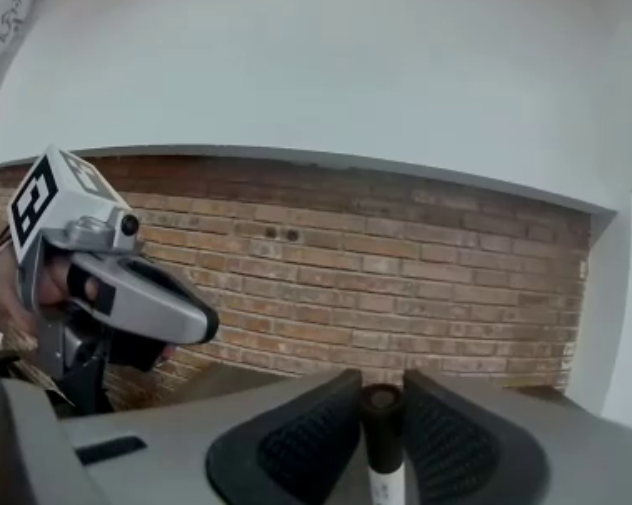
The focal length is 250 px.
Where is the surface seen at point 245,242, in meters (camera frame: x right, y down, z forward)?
(-0.229, -0.032, 0.836)

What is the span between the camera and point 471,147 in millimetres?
564

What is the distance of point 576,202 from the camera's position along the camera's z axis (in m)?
0.510

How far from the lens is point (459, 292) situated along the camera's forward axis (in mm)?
691

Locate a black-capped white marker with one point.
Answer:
(387, 489)

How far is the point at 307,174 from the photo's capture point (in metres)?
0.798

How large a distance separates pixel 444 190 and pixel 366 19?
631 millimetres

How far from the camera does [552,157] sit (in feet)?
1.667

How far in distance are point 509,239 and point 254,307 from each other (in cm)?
86.8

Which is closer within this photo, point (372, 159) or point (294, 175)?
point (372, 159)

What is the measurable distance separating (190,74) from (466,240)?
1079 mm

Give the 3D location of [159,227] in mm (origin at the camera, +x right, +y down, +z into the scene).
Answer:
(-591, -91, 915)

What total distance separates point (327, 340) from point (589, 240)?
1023 millimetres

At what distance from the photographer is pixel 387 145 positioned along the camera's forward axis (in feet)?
2.006

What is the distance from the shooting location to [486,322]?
0.669 metres

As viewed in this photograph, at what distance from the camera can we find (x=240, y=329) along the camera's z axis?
2.738ft

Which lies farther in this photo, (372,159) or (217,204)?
(217,204)

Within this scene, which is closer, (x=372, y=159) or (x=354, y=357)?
(x=372, y=159)
